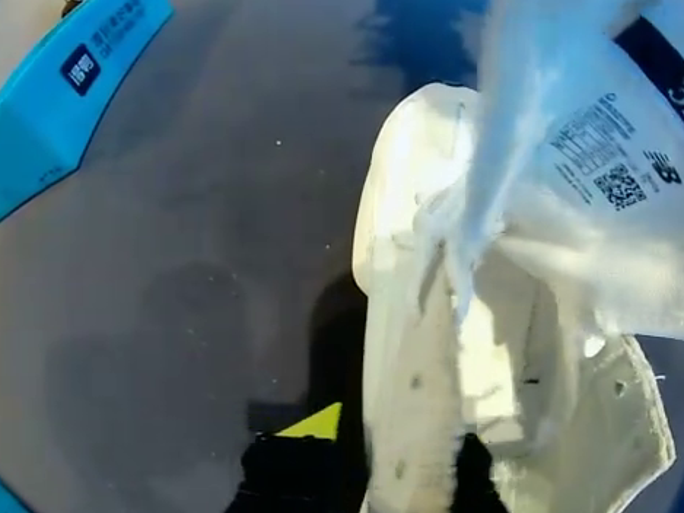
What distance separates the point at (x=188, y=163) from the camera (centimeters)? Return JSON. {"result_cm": 21.0}
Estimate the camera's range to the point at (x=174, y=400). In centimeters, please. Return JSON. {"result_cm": 15.4}
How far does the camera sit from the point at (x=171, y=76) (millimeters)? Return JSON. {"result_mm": 263}
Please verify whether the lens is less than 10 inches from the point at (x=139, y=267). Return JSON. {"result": true}
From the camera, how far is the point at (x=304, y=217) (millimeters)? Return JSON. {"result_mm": 184}
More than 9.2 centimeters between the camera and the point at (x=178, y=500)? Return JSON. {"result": true}
